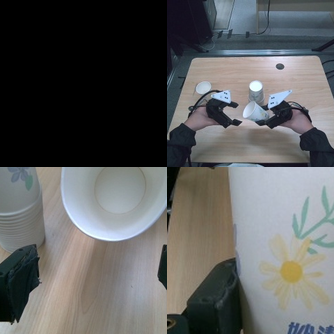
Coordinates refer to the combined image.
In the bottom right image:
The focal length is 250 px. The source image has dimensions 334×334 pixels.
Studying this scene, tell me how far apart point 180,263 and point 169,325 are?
0.228 meters

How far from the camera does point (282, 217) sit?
0.061 metres

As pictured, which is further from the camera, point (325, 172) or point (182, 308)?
point (182, 308)

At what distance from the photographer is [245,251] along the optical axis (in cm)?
7.3

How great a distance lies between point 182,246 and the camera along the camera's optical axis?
30.6 cm

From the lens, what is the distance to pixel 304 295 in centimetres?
6.5

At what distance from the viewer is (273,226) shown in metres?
0.064

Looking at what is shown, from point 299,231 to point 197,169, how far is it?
36.4 cm

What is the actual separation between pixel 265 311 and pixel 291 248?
0.022 m

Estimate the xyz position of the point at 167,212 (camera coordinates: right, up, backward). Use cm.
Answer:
(-11.1, 5.1, -37.4)

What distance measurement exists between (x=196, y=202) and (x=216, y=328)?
0.299 m

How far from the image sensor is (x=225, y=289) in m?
0.074

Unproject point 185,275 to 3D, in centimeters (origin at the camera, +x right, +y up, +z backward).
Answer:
(-6.7, -2.7, -27.9)

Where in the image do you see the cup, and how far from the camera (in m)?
[322,249], 0.060 m

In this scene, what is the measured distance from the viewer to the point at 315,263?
61mm

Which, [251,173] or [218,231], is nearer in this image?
[251,173]

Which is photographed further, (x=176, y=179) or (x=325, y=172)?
(x=176, y=179)

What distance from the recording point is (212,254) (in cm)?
28.8
